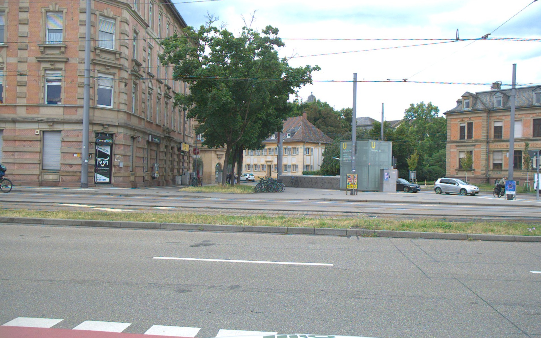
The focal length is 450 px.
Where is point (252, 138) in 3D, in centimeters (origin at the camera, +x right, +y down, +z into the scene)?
(-190, -223, 3788)

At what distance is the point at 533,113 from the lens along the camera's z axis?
62834 millimetres

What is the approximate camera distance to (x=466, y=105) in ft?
229

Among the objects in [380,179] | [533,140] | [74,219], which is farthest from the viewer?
[533,140]

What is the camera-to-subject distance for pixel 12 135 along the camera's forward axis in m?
28.6

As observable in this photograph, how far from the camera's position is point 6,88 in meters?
28.7

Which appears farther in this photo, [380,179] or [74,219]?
[380,179]

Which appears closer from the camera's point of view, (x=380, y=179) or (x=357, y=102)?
(x=357, y=102)

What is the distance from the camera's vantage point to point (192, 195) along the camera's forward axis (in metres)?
25.7

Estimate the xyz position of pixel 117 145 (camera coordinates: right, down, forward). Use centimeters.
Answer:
(-1031, -128, 2977)

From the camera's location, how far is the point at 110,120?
2936 centimetres

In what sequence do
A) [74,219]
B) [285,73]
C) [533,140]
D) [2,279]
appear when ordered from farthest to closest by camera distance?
[533,140], [285,73], [74,219], [2,279]

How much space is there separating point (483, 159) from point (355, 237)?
64.0 metres

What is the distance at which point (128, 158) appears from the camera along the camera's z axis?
102 ft

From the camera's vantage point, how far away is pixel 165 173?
40.5 metres

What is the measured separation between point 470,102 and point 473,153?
7395 millimetres

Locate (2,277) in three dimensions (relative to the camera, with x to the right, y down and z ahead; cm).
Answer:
(-368, 144, 616)

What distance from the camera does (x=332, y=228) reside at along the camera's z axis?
33.4 feet

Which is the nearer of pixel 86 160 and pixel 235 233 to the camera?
pixel 235 233

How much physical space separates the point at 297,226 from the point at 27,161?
23.9 metres

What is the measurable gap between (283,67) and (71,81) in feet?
43.7

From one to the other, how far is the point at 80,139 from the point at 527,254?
86.3 feet

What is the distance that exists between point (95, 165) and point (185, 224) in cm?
2072
